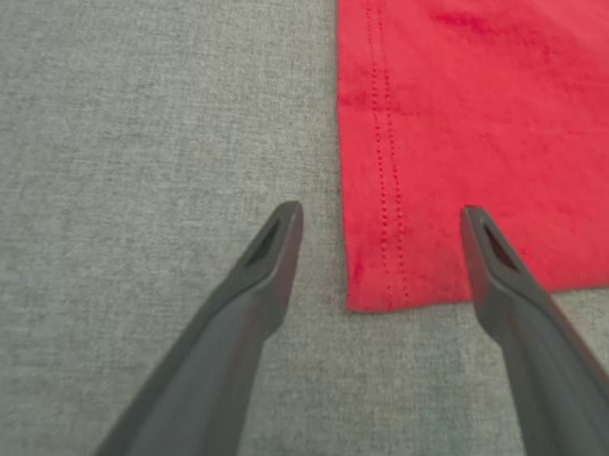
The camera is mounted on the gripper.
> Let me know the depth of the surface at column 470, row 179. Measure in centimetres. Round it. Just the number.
12
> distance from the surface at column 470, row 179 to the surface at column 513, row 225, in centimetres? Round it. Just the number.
2
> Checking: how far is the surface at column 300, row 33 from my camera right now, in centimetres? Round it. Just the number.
14
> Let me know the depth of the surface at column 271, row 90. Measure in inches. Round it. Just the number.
5
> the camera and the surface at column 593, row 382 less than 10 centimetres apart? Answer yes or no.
yes
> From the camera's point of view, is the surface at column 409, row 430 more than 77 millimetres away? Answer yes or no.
yes
